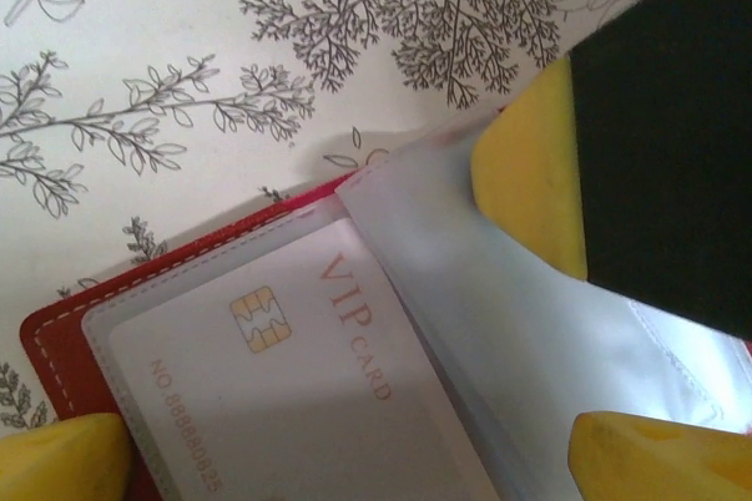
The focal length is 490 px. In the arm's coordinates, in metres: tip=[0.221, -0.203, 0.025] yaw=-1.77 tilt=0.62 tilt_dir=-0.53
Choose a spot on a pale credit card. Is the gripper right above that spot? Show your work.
Pale credit card: at (304, 426)
Spot straight below the gripper: (361, 426)
Gap right in the picture ≈ -0.011 m
Gap up in the picture ≈ 0.000 m
Picture right, in the arm's axes = (cos(yaw), sin(yaw)) = (cos(-1.77), sin(-1.77)) = (-0.198, -0.980)
Picture up, in the arm's axes = (-sin(yaw), cos(yaw)) = (0.980, -0.198)
Move = gap right · picture right + gap up · picture up = -0.011 · (-0.198, -0.980) + 0.000 · (0.980, -0.198) = (0.002, 0.011) m
Target = tip + move = (0.221, -0.203) + (0.002, 0.011) = (0.223, -0.192) m
Length of the move = √(0.002² + 0.011²) = 0.011 m
Lined up (within 0.02 m)? 0.011 < 0.02, so yes
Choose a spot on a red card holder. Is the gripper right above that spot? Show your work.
Red card holder: at (51, 337)
Spot straight below the gripper: (361, 426)
Gap right in the picture ≈ -0.061 m
Gap up in the picture ≈ 0.018 m
Picture right, in the arm's axes = (cos(yaw), sin(yaw)) = (cos(-1.77), sin(-1.77)) = (-0.198, -0.980)
Picture up, in the arm's axes = (-sin(yaw), cos(yaw)) = (0.980, -0.198)
Move = gap right · picture right + gap up · picture up = -0.061 · (-0.198, -0.980) + 0.018 · (0.980, -0.198) = (0.030, 0.056) m
Target = tip + move = (0.221, -0.203) + (0.030, 0.056) = (0.251, -0.147) m
Length of the move = √(0.030² + 0.056²) = 0.064 m
Lined up (within 0.02 m)? 0.064 ≥ 0.02, so no
